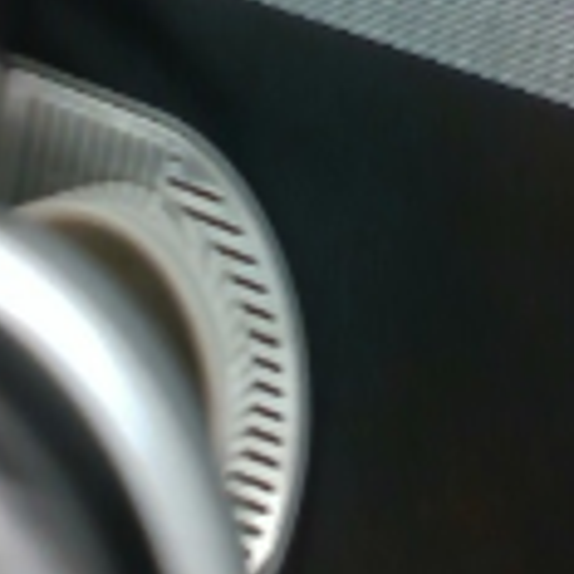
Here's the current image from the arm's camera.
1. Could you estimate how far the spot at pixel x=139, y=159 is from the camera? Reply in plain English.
About 436 millimetres from the camera.
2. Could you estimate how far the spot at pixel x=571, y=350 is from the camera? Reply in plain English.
About 461 millimetres from the camera.
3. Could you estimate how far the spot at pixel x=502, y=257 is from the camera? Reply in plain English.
About 460 millimetres from the camera.
